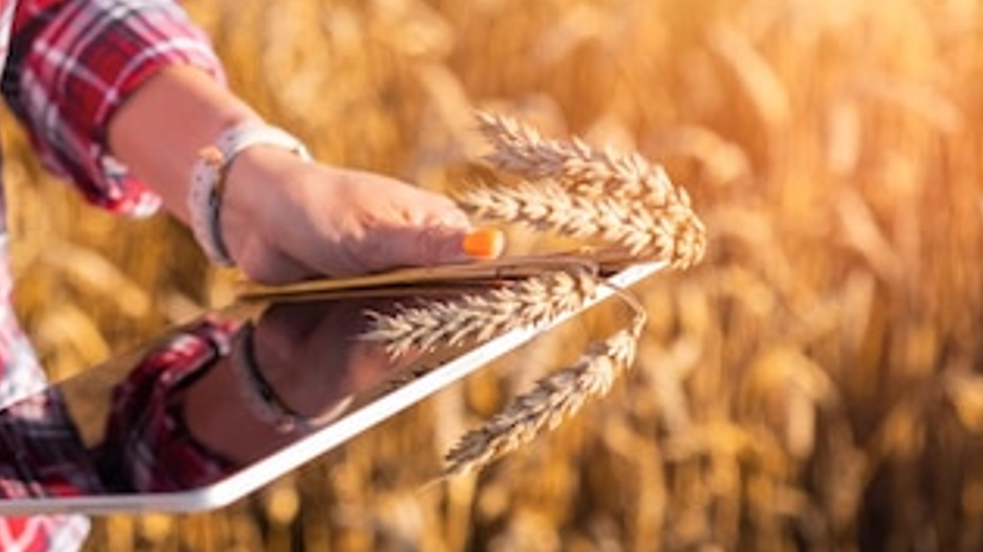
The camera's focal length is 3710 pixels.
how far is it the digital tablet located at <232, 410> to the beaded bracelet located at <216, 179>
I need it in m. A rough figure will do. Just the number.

0.1

